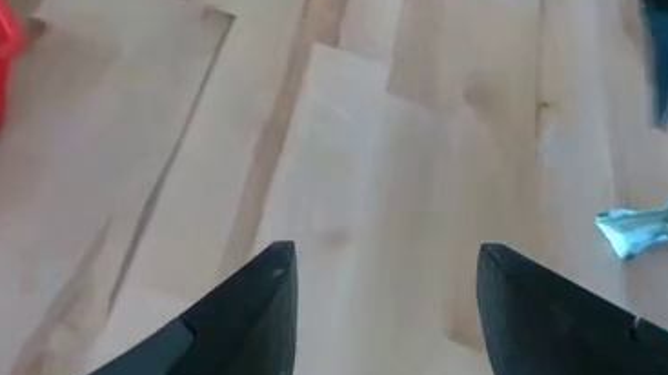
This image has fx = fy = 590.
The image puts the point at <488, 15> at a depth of 14.4 inches.
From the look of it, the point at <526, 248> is 11.1 inches from the camera.
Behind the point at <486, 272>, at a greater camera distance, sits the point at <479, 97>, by 8.8 inches.
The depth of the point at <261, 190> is 10.3 inches.
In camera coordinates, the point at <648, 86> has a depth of 14.6 inches.
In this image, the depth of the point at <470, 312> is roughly 10.1 inches.
